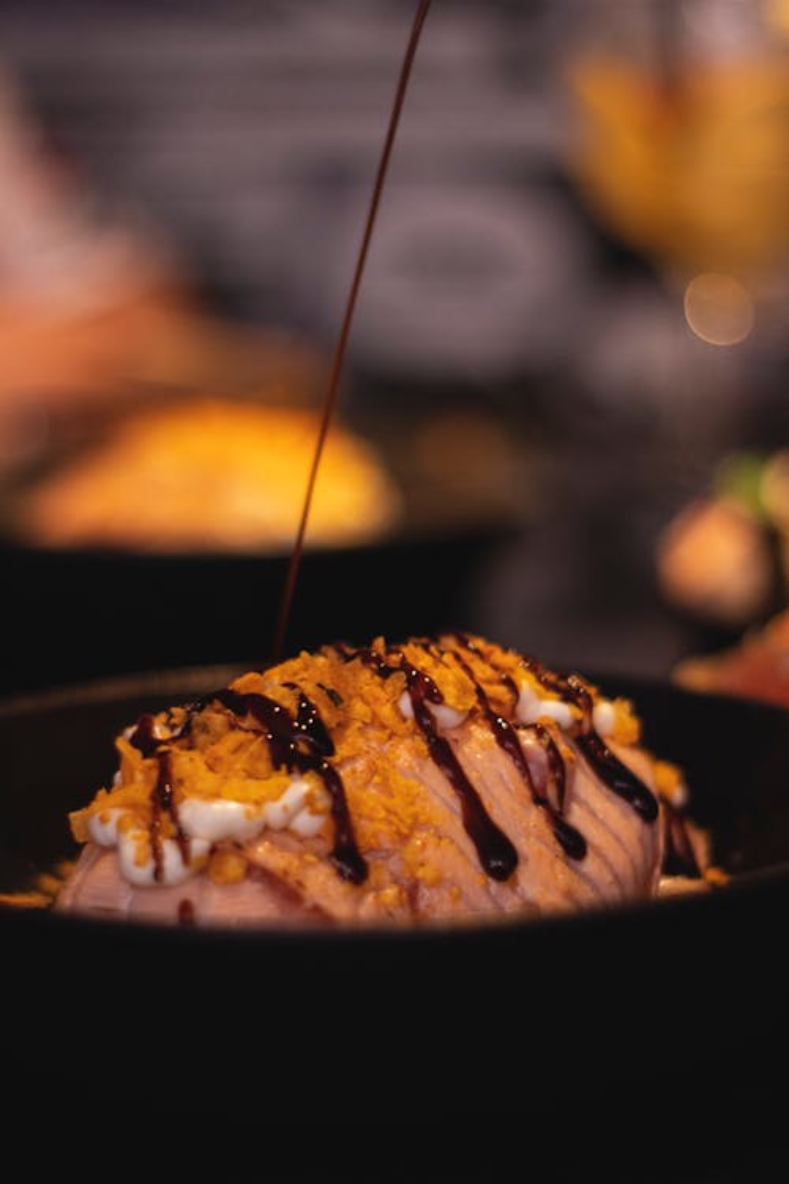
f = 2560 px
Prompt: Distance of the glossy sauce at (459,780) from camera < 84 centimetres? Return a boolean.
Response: True

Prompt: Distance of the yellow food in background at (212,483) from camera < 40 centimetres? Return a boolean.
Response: False

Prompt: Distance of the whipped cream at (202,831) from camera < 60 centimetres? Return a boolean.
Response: True

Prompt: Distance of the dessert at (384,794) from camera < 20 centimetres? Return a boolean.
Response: False

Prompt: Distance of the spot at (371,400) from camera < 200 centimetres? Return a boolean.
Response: True

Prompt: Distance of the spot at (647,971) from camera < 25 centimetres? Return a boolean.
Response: False

